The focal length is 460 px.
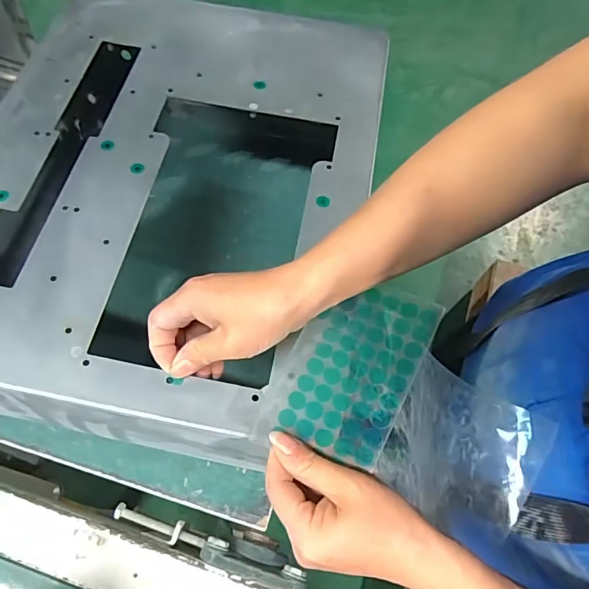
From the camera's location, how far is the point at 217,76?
1.553 feet

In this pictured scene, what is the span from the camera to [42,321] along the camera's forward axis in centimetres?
31.7

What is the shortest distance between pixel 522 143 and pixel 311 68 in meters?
0.269

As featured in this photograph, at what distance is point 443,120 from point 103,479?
5.809 feet

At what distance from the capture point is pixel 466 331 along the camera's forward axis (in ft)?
1.786

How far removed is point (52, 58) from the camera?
1.509ft

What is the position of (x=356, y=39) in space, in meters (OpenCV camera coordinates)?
(0.060, -0.259, 0.514)

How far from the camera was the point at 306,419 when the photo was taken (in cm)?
28.6

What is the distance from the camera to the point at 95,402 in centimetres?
29.2

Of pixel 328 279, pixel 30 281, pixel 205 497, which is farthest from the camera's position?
pixel 205 497

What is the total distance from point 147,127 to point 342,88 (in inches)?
7.55

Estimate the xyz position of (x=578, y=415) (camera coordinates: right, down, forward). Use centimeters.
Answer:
(19.6, 8.7, 33.6)

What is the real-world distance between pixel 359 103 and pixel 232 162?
196mm

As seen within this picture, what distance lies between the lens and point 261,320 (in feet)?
0.907

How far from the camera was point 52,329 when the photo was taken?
1.033ft

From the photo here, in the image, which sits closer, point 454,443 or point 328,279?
point 328,279

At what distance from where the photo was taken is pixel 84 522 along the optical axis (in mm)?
357

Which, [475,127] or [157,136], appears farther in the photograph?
[157,136]

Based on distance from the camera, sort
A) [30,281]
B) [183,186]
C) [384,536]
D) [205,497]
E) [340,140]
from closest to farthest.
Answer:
[384,536] → [30,281] → [205,497] → [340,140] → [183,186]

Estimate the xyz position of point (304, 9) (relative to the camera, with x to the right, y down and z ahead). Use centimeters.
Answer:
(2.7, -124.4, 219.3)

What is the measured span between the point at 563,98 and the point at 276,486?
0.265 meters

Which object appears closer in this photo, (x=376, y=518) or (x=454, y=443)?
(x=376, y=518)

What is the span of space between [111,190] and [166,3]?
0.265 metres
